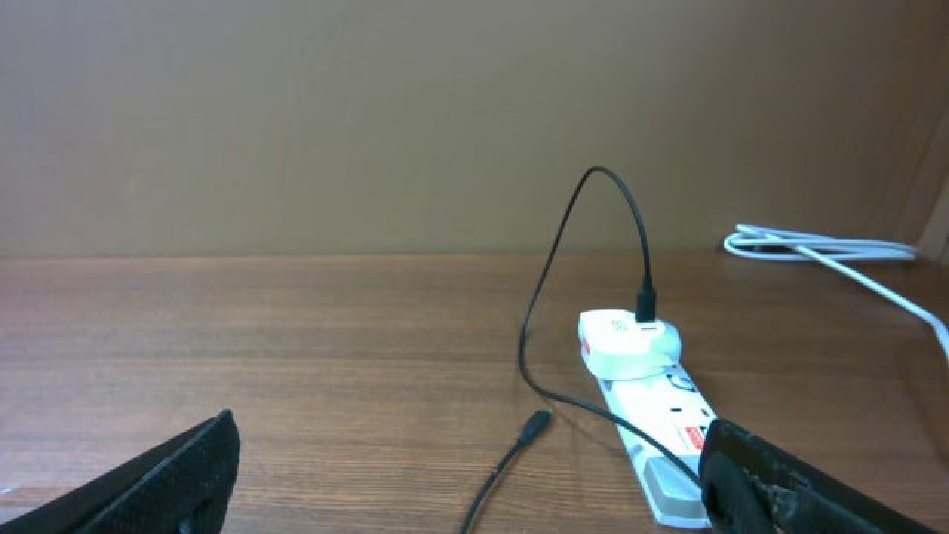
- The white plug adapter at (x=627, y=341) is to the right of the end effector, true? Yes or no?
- yes
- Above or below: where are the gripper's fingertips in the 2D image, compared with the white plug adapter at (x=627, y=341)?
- In the 2D image, the gripper's fingertips are below the white plug adapter at (x=627, y=341).
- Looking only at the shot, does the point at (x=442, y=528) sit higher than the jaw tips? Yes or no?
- No.
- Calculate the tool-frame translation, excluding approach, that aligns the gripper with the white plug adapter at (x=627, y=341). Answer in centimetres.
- Move the gripper 11.1cm right and 12.1cm down.
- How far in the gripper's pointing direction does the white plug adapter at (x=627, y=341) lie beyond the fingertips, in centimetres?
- Around 21.9cm to go.
